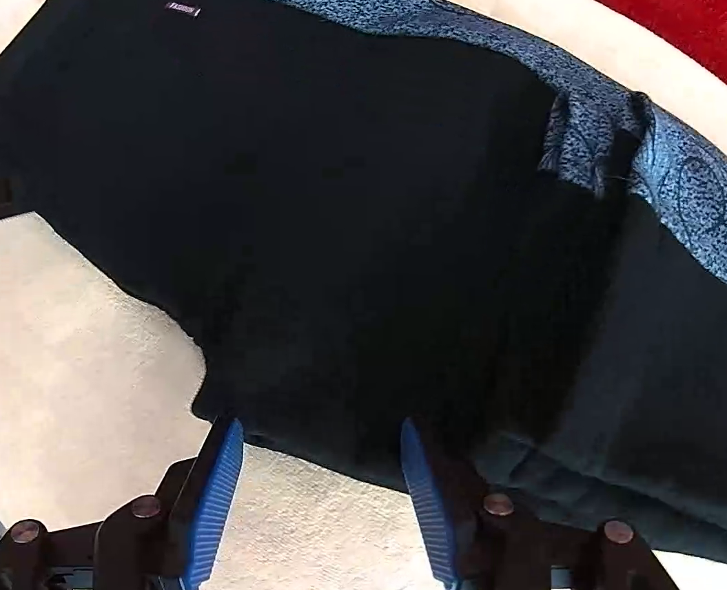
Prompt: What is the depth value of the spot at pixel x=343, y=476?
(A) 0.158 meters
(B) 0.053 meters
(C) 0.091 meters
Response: A

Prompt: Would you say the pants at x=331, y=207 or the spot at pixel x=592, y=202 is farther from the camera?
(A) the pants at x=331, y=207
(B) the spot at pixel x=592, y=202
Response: A

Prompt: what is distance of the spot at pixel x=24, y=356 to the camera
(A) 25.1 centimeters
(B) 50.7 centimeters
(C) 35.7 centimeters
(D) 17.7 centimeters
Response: D

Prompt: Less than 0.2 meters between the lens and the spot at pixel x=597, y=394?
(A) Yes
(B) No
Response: A

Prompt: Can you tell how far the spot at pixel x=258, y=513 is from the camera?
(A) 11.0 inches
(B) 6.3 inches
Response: B

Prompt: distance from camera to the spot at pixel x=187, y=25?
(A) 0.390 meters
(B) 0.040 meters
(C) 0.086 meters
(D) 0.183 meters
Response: D

